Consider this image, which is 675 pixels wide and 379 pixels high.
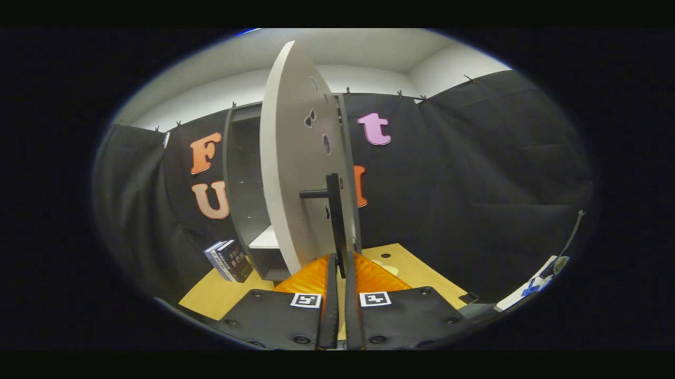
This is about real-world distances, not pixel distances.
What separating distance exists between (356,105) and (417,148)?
0.557 metres

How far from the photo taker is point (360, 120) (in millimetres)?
1060

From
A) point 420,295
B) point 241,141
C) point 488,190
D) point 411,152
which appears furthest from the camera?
point 411,152

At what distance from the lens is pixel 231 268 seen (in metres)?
0.641

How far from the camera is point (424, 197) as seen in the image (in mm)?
1133

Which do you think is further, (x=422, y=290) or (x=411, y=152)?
(x=411, y=152)

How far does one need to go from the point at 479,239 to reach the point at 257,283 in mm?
1396

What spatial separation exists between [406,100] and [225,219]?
1621 mm

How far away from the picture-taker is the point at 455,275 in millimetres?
1010

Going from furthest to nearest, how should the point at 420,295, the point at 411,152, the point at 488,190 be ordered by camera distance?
the point at 411,152 > the point at 488,190 > the point at 420,295

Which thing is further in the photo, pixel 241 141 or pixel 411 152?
pixel 411 152

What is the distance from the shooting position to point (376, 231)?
1146 millimetres

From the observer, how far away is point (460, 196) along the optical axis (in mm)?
995

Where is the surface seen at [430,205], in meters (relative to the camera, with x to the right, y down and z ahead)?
(0.636, 0.072, 1.139)

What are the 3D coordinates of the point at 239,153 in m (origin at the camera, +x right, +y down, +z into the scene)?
(-0.390, -0.185, 0.554)

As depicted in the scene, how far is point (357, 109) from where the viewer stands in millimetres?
1058

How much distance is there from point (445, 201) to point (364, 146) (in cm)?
73.5

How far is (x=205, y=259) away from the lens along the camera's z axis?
930 mm

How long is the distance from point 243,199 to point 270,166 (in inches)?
22.16

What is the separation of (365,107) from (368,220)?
2.985ft

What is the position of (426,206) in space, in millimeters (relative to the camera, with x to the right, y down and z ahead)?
(605, 85, 1139)

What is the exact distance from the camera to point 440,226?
114.9 cm
